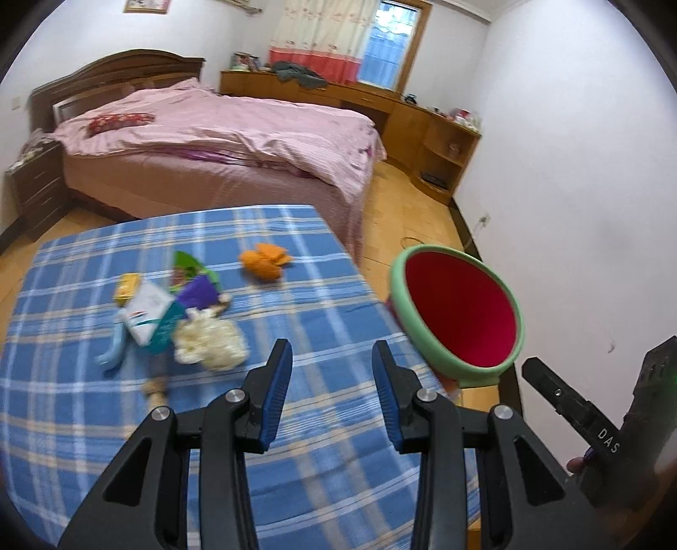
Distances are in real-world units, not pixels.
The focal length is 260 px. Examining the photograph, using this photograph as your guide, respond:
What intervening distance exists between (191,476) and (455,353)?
519mm

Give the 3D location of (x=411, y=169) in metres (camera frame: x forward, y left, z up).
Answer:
(2.662, -0.858, 1.246)

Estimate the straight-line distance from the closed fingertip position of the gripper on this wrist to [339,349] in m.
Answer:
0.149

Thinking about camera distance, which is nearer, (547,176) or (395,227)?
(547,176)

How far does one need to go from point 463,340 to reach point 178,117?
5.714 ft

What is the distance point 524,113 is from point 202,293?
6.534 ft

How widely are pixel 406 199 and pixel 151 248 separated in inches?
85.35

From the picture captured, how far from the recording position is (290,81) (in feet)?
7.973

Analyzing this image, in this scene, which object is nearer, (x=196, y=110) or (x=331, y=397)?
(x=331, y=397)

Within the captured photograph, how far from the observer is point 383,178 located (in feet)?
7.956

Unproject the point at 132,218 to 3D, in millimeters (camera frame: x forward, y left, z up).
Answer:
(971, 1000, 303)

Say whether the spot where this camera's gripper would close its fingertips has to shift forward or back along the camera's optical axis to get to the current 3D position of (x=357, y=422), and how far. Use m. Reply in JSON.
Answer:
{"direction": "forward", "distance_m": 0.086}

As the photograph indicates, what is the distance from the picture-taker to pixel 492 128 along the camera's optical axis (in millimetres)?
1598

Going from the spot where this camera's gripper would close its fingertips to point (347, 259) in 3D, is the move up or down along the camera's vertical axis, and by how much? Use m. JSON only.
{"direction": "up", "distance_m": 0.066}

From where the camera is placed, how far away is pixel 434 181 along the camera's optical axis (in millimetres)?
2440

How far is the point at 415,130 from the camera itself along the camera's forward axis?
244.1 centimetres

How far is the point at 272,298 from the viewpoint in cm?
30.4

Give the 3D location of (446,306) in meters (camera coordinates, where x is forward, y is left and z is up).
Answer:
(0.491, -0.224, -0.053)

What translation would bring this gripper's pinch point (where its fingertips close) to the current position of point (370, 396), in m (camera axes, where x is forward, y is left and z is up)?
(0.110, -0.035, -0.082)

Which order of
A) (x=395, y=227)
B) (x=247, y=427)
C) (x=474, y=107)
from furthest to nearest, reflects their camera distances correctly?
(x=474, y=107)
(x=395, y=227)
(x=247, y=427)

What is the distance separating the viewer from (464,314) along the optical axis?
1.555 ft

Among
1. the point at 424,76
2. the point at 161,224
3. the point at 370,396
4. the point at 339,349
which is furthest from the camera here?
the point at 424,76

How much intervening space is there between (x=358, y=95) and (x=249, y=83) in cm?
141.2

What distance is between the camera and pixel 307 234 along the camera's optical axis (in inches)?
16.40

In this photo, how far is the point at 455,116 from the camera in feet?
6.991

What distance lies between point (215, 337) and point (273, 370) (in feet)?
0.474

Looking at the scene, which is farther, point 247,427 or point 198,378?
point 198,378
